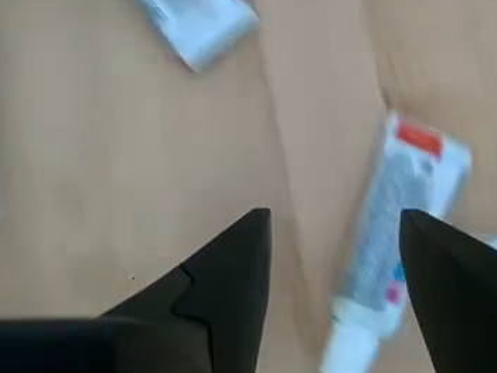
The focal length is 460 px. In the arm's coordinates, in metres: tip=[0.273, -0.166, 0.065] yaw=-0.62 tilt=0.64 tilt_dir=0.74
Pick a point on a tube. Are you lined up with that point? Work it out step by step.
Tube: pixel (385, 241)
Spot straight below the gripper: (295, 251)
Error right in the image ≈ 0.033 m
Error up in the image ≈ 0.002 m
Image right, in the arm's axes = (cos(yaw), sin(yaw)) = (cos(-0.62), sin(-0.62)) = (0.814, -0.581)
Image up, in the arm's axes = (-sin(yaw), cos(yaw)) = (0.581, 0.814)
Move = error right * image right + error up * image up = 0.033 * (0.814, -0.581) + 0.002 * (0.581, 0.814) = (0.028, -0.018) m
Target = tip + move = (0.273, -0.166) + (0.028, -0.018) = (0.301, -0.184) m
Distance to move = sqrt(0.028^2 + (-0.018)^2) = 0.033 m
Lined up (within 0.02 m)? 0.033 >= 0.02, so no
